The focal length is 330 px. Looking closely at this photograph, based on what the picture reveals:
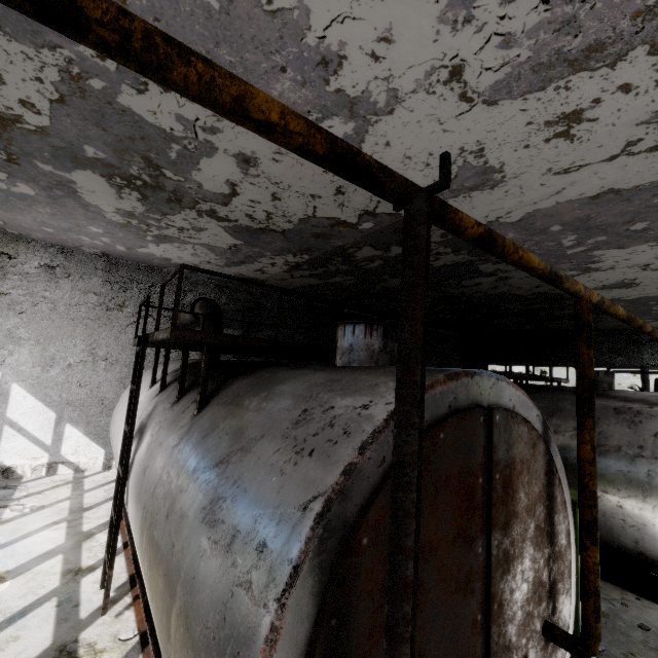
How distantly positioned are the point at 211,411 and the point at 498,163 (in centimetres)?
526

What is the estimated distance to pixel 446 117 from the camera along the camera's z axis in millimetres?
4133

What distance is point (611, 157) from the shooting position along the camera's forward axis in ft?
15.1

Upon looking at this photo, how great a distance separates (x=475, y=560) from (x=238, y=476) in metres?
1.76

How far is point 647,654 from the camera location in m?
4.70

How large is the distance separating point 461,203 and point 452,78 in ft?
8.96

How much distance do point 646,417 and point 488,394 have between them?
6404mm

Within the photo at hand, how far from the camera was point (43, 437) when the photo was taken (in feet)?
32.0

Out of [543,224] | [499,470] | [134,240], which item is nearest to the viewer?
[499,470]

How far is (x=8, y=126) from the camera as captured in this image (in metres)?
4.93

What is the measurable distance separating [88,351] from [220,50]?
10258 mm

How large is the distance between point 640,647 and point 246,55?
9.43 metres

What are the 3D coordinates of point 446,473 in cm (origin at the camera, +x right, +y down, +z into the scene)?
(77, 95, 216)

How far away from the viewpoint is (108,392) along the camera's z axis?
10.7 metres

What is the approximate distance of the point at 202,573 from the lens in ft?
6.70

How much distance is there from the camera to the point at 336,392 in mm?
2568

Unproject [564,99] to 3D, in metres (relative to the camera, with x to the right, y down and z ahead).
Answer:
(2.68, -2.61, 3.74)

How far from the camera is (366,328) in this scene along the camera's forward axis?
3.42 meters

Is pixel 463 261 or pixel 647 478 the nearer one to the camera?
pixel 647 478

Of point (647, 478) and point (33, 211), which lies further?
point (33, 211)

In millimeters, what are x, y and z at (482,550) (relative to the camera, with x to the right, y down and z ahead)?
(1096, 1580, 2346)

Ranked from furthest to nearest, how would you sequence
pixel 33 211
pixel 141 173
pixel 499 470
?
pixel 33 211
pixel 141 173
pixel 499 470

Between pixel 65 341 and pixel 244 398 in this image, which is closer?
pixel 244 398
